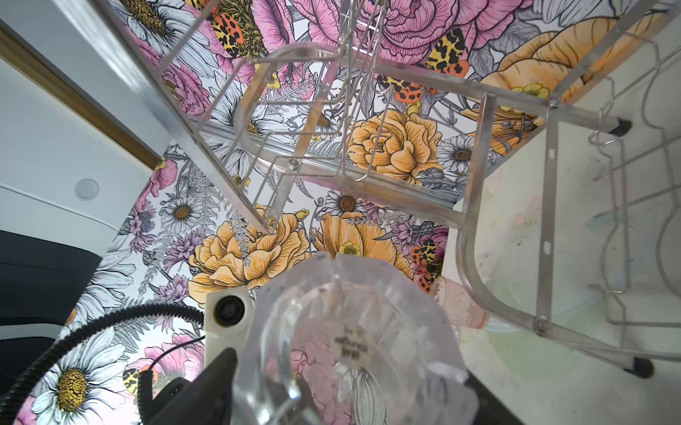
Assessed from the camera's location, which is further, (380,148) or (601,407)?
(380,148)

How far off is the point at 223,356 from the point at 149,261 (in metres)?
0.795

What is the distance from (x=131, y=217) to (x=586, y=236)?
1031mm

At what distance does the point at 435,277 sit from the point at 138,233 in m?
0.900

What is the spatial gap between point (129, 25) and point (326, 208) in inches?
25.08

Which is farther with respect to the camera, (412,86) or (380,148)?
(380,148)

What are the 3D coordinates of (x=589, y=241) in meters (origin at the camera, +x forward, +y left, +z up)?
(0.262, -0.282, -0.016)

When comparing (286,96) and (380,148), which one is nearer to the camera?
(286,96)

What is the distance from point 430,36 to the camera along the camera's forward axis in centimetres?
37.0

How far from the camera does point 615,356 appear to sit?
0.629 feet

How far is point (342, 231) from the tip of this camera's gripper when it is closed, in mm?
640

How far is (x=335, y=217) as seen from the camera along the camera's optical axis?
0.745 meters

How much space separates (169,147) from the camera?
0.815 meters

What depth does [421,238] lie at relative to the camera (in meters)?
0.728

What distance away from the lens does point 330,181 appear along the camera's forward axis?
0.782 ft

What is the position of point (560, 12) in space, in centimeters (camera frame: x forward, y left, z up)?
(29.9, -28.4, 25.0)

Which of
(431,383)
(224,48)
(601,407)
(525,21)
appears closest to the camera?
(431,383)

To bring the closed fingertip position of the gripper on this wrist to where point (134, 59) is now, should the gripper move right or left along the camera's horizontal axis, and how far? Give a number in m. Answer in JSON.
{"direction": "left", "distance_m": 0.055}

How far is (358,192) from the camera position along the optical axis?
0.239m

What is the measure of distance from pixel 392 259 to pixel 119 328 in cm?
78.0

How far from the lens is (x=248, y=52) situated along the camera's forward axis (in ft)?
1.705

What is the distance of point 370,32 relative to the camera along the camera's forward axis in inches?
15.34

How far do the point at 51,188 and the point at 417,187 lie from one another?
2.124 metres

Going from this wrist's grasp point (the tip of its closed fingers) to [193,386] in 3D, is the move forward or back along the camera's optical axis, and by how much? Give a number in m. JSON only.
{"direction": "back", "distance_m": 0.021}

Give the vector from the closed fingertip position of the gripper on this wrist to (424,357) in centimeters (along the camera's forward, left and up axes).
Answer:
(-2.0, -2.9, 1.2)

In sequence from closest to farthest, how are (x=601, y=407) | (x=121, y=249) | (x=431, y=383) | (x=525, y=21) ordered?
(x=431, y=383)
(x=601, y=407)
(x=525, y=21)
(x=121, y=249)

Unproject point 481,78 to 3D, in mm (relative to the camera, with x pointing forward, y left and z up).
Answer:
(400, -249, 232)
